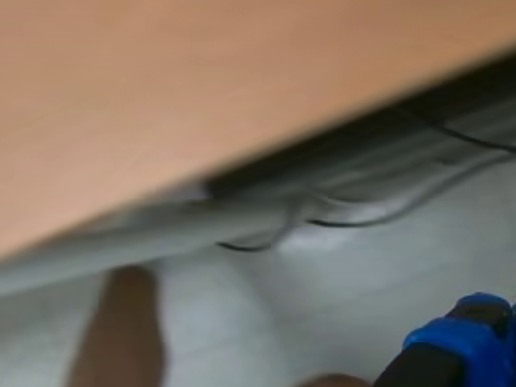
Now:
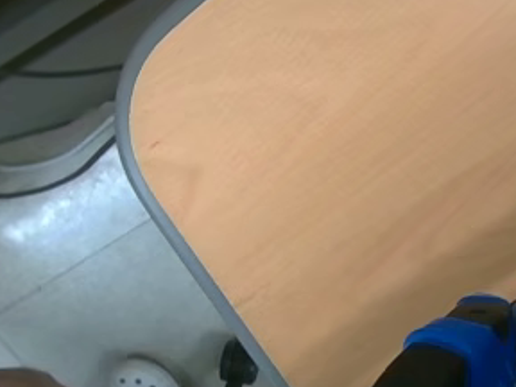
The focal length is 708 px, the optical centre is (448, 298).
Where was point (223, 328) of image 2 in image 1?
hidden
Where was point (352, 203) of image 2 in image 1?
out of view
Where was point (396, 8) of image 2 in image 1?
out of view
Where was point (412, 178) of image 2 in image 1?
out of view
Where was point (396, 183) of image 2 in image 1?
out of view
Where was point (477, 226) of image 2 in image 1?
out of view
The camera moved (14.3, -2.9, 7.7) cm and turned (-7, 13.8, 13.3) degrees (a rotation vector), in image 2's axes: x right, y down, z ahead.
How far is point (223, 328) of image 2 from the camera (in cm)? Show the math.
Same point in image 1: hidden, so can't triangulate
Estimated depth: about 109.9 cm
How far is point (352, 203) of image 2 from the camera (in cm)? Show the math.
Same point in image 1: out of view, so can't triangulate
Estimated depth: about 30.1 cm
